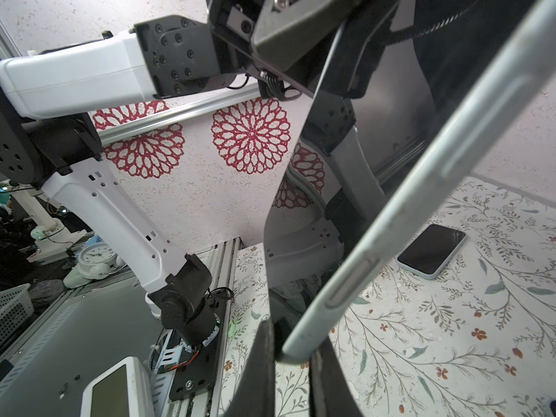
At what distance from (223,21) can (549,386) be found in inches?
17.97

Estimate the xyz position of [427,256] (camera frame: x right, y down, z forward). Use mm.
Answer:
(295, 87, 440)

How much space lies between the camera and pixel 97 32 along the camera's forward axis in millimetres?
527

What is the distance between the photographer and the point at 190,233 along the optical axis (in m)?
0.74

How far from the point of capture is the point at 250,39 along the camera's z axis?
0.437ft

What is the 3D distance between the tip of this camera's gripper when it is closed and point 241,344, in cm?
37.9

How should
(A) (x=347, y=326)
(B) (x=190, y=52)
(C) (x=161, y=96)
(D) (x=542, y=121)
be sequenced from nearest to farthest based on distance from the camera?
1. (B) (x=190, y=52)
2. (C) (x=161, y=96)
3. (A) (x=347, y=326)
4. (D) (x=542, y=121)

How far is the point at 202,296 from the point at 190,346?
10.6 centimetres

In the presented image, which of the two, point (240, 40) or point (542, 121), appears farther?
point (542, 121)

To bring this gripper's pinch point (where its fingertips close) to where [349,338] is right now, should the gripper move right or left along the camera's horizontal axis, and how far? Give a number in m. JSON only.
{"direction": "right", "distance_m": 0.107}

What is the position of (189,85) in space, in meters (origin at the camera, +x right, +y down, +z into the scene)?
(-0.077, -0.102, 0.210)

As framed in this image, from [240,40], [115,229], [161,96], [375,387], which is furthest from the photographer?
[115,229]

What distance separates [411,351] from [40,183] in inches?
20.56

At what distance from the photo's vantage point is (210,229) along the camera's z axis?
741mm

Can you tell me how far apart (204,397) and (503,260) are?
0.55 meters

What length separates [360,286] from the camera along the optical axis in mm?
64

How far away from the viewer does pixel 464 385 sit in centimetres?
27.3

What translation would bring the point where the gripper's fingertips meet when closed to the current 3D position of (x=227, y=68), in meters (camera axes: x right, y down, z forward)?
(-0.049, -0.157, 0.098)

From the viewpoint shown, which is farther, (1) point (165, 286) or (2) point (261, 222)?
(2) point (261, 222)

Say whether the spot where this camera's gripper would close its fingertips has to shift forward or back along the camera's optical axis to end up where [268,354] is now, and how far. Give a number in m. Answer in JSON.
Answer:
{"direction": "back", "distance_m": 0.021}

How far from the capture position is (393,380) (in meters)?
0.30

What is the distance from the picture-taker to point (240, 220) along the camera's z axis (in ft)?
2.42

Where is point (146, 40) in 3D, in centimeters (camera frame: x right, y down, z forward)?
(-11.1, -13.3, 20.4)

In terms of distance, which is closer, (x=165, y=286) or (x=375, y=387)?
(x=375, y=387)

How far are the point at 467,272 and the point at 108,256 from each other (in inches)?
38.61

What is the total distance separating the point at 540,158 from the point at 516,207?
12.4 centimetres

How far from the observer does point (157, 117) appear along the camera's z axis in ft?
1.91
